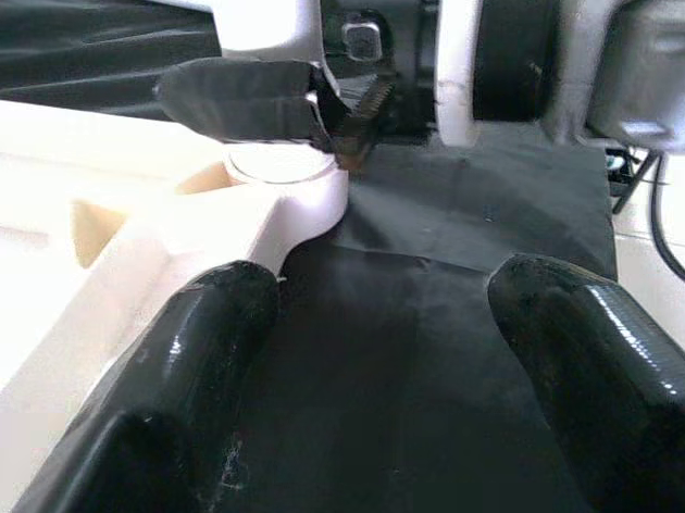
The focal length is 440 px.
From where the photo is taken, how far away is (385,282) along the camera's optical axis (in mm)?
214

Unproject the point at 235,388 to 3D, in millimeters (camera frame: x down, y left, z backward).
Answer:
(22, 17, -72)

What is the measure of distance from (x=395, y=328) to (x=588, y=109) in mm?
118

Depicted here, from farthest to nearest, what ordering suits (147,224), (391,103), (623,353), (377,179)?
(377,179), (147,224), (391,103), (623,353)

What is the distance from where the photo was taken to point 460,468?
154 mm

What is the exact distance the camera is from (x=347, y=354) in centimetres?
19.0

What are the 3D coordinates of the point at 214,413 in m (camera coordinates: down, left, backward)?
(0.023, 0.019, -0.064)

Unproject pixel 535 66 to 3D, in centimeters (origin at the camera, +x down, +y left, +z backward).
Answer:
(-4.8, -4.9, -10.9)

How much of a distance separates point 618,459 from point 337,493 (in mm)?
116

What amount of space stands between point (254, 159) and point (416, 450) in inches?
5.66

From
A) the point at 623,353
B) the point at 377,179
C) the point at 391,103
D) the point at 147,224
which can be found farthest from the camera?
the point at 377,179

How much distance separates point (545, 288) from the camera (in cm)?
7.8

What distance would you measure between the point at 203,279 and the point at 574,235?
8.42 inches

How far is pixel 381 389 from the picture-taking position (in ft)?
0.584

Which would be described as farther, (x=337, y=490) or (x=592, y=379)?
(x=337, y=490)

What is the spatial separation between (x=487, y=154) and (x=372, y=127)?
0.556ft

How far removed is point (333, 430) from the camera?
0.169m

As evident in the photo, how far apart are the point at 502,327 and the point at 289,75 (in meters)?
0.095

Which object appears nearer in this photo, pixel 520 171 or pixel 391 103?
pixel 391 103

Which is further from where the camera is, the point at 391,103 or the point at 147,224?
the point at 147,224

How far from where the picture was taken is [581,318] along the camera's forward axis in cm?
6.8

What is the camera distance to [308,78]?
0.132 metres

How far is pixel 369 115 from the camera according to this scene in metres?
0.133
